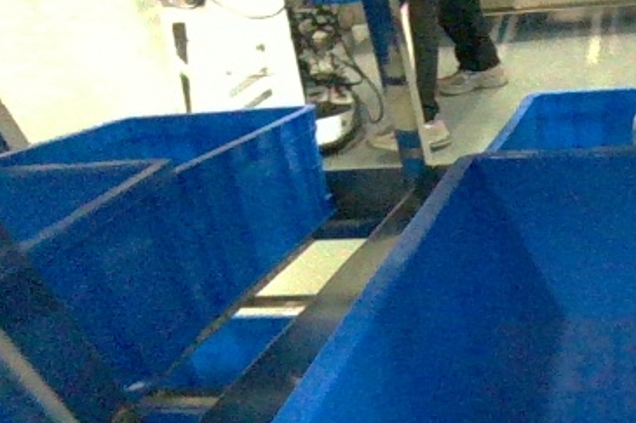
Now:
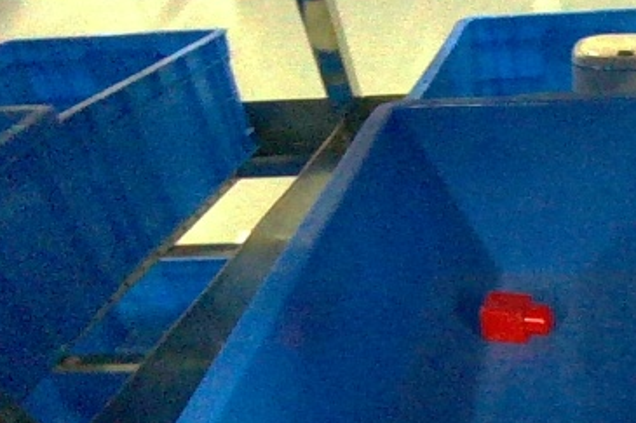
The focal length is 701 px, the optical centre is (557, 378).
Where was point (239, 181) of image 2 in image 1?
[314, 243]
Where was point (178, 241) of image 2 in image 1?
[258, 292]
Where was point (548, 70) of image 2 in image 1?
[608, 139]
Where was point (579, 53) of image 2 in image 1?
out of view
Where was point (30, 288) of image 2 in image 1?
[135, 318]
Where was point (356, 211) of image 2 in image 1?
[440, 242]
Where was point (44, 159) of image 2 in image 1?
[157, 205]
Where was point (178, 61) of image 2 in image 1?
[273, 131]
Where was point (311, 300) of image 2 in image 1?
[402, 312]
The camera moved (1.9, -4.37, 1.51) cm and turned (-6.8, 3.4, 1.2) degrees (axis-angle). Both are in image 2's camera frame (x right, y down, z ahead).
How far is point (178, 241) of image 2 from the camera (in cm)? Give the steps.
Match in image 1: (258, 292)
Lens distortion: small
With the camera's turn undone = (258, 292) rotated by (6.8, -3.4, -1.2) degrees = (197, 209)
Parallax in y = 209 - 241 = -32 px
Pixels from centre = 209 - 378 = -169 px
Depth = (focal length * move down - pixels from centre * move ahead) / parallax = (701 * (-4.37) - (-169) * 1.51) / (-32) = (-3063.37 - (-255.19)) / (-32) = -2808.18 / (-32) = 87.8 cm
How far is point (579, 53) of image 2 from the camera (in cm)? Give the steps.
Match in image 1: out of view, so can't triangulate
Depth ~ 81.9 cm
